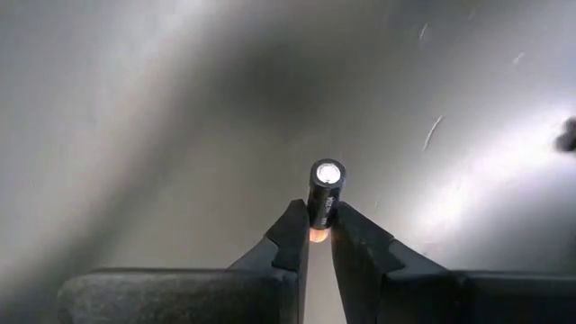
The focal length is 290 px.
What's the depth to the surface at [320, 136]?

Somewhere near 6.7 inches.

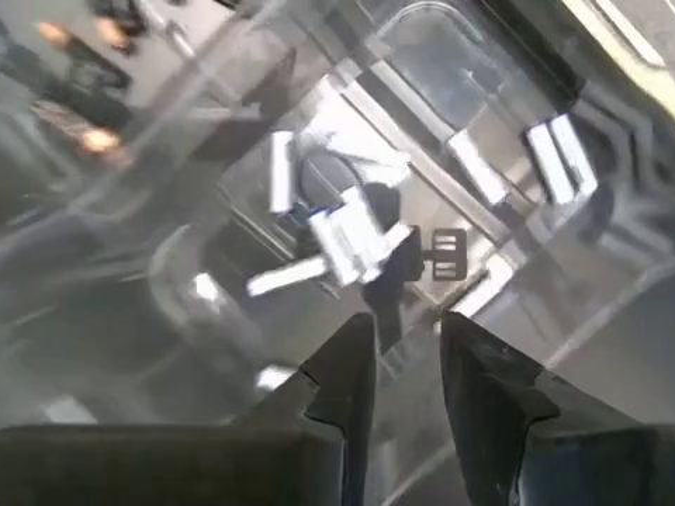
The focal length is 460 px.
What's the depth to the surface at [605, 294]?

Somewhere near 9.3 inches.

